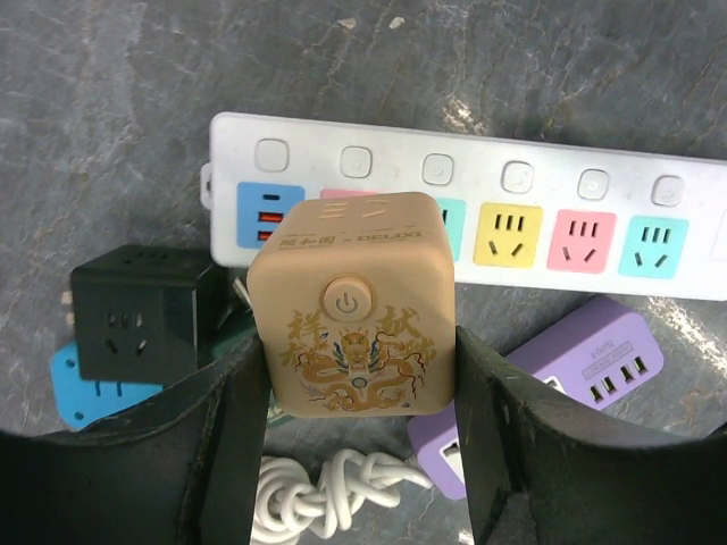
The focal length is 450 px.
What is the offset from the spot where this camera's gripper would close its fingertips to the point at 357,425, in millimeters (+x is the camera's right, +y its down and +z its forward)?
(-7, 84, 153)

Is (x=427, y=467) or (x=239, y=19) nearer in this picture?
(x=239, y=19)

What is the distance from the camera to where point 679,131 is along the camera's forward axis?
258 millimetres

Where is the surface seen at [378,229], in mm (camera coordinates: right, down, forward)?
(2, -12, 125)

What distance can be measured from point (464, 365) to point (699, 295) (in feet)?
0.716

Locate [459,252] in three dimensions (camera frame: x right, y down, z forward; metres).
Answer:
(0.048, -0.012, 0.240)

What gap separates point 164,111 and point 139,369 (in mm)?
137

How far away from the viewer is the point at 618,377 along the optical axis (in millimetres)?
266

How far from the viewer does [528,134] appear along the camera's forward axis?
9.97 inches

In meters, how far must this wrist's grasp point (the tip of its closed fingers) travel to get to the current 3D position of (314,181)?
0.104

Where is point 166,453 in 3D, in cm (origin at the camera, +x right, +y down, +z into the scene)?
(-2.9, 2.6, 6.3)

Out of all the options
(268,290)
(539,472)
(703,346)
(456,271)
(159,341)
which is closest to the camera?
(539,472)

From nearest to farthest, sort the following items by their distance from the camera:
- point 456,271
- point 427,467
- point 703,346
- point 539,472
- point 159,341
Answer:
point 539,472
point 159,341
point 456,271
point 427,467
point 703,346

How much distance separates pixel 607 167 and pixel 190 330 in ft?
0.745

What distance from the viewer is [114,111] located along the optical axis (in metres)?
0.238

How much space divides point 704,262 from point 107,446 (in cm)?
29.8

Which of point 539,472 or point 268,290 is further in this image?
point 268,290

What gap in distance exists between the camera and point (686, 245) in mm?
246

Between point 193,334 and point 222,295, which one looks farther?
point 222,295

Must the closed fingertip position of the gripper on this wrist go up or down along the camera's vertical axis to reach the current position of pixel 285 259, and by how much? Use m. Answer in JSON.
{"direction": "up", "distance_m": 0.022}

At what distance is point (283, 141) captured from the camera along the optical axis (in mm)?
219

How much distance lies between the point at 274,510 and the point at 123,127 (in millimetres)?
240

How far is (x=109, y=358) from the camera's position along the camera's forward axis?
0.216 metres

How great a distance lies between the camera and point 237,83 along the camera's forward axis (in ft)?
0.780

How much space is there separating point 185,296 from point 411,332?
0.131m

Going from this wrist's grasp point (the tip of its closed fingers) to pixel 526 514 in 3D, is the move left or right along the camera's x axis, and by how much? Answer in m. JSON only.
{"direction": "right", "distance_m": 0.027}

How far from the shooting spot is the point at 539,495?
67 millimetres
